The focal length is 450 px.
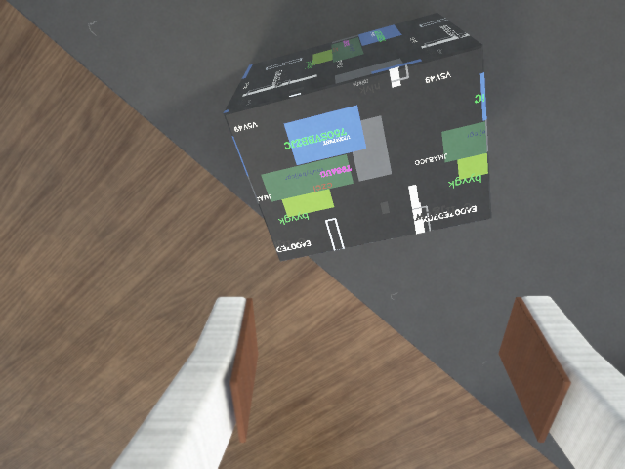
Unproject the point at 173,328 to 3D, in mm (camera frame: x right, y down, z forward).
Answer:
(-454, 307, 1460)

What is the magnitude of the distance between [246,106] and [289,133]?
21 millimetres

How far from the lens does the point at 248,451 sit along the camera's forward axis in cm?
186.0

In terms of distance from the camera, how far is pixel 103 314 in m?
1.428

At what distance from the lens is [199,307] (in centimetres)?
140.4

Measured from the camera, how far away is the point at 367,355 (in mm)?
1515

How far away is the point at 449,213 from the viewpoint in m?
0.207

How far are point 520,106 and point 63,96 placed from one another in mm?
1072

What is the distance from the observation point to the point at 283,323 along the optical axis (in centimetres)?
143.8

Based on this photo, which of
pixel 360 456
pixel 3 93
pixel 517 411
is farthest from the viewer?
pixel 360 456

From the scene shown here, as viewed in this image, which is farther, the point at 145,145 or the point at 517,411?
the point at 145,145

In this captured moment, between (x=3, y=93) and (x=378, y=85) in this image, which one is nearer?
(x=378, y=85)

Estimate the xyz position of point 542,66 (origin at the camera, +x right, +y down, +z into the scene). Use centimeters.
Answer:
(12.7, -9.3, 24.7)

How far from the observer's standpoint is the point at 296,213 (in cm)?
20.8

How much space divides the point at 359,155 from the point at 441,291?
0.185 m

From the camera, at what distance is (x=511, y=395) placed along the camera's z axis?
0.408 metres

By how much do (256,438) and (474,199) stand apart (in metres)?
1.830

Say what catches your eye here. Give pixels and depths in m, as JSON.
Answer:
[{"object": "box", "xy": [366, 137], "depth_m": 0.187}]
